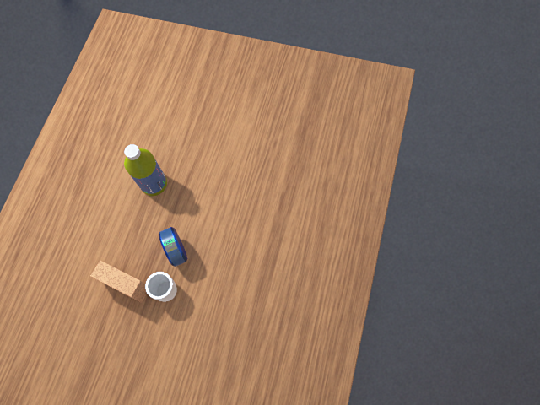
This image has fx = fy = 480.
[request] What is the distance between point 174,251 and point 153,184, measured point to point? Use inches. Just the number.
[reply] 7.0
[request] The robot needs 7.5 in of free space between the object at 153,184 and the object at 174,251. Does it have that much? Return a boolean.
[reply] false
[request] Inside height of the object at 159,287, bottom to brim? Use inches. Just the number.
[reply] 2.3
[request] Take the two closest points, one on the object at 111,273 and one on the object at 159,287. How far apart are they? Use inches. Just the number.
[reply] 0.3
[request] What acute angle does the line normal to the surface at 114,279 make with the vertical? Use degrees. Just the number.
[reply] 0
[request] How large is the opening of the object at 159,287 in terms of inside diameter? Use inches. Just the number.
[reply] 1.9
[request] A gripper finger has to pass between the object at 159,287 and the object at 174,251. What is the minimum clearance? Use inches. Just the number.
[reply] 0.9
